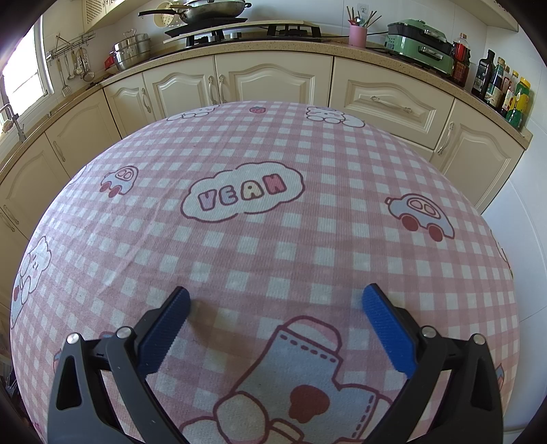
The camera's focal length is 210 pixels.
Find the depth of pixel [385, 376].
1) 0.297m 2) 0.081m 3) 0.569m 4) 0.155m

2)

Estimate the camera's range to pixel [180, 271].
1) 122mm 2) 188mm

1)

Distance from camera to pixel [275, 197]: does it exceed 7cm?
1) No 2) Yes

2)

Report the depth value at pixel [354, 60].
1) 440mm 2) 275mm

1)

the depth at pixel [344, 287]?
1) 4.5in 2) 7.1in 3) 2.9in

1)

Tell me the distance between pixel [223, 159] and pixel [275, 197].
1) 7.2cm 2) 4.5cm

1)

